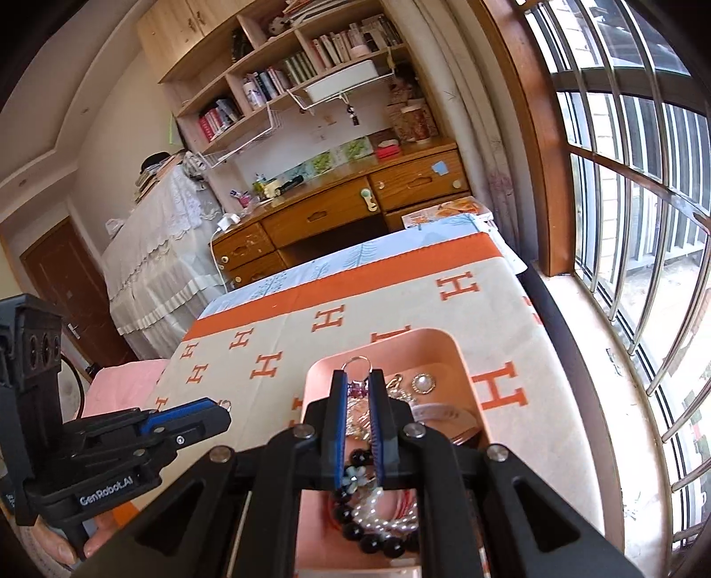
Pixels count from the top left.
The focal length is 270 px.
how far away is the spot at [166, 306] from the camera in this shot
Measure in centimetres. Format: JSON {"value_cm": 136.5}
What depth does the camera see the spot at [407, 220] at (centimetres)? Format: JSON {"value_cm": 78.9}
Depth of the spot at [381, 335] from the viewer (centimetres)? Format: JSON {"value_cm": 30.2}
Could you tell me how far apart the spot at [381, 335] and the spot at [157, 480] really are (centimetres)? Format: JSON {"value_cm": 25.6}
What is the depth value of the spot at [329, 280] (centimetres)? Format: JSON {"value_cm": 45.7}
Has the spot at [157, 480] got more than 19 cm of space between it and the camera? Format: JSON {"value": false}
Would you say the spot at [487, 462] or the spot at [324, 424] is farther from the camera? Format: JSON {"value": "spot at [324, 424]"}
